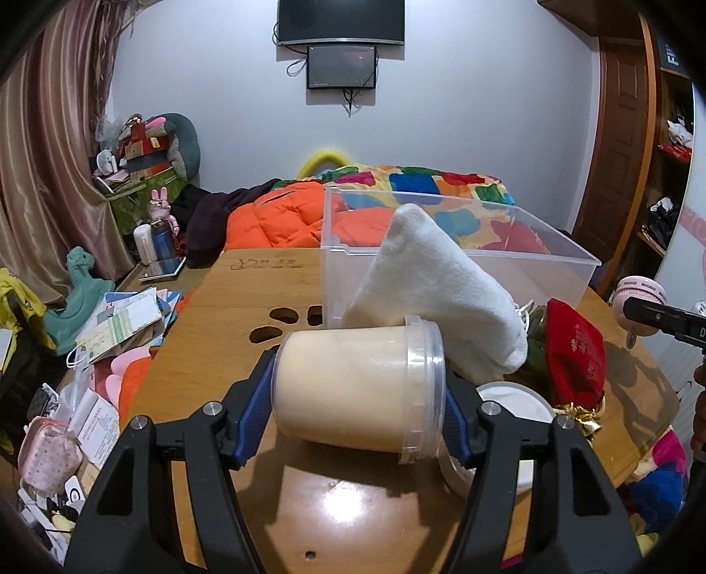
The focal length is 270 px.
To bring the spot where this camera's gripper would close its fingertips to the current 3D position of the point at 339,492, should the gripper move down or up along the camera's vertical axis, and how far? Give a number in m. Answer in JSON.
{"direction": "down", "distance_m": 0.068}

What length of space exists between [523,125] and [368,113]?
3.745 ft

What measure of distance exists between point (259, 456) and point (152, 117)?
2.069 metres

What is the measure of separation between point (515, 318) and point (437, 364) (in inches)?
2.58

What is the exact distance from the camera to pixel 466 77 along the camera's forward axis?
1.242 m

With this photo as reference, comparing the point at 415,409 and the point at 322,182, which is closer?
the point at 415,409

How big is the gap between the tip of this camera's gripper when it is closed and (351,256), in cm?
5.7

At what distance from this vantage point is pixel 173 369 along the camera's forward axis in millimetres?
160

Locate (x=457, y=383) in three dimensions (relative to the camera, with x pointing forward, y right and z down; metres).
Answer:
(0.089, 0.038, 0.036)

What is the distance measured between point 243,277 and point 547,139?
2278mm

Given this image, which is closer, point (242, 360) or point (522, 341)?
point (522, 341)

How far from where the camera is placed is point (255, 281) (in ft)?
0.859

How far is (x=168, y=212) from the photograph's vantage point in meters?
0.858

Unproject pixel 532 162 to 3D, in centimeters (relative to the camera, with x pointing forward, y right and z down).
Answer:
(158.3, 137.3, -93.9)

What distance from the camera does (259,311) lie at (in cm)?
22.4

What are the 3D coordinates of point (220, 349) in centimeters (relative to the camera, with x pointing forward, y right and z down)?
(18.3, -10.0, 4.8)

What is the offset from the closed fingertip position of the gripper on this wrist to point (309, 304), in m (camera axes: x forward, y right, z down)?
(0.104, -0.038, -0.018)

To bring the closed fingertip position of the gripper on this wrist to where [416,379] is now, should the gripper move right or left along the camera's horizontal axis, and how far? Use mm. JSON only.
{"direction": "right", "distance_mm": 22}

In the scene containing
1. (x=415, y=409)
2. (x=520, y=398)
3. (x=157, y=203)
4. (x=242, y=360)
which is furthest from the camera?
(x=157, y=203)

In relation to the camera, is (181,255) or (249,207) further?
(181,255)

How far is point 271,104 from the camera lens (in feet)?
4.372

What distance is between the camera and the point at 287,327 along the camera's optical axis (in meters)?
0.207

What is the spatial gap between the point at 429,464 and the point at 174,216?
45.36 inches

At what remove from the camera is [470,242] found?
1.081 ft

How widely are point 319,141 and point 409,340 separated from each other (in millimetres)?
1698

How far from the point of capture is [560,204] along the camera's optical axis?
1.798m

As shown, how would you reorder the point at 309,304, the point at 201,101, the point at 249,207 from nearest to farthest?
1. the point at 309,304
2. the point at 249,207
3. the point at 201,101
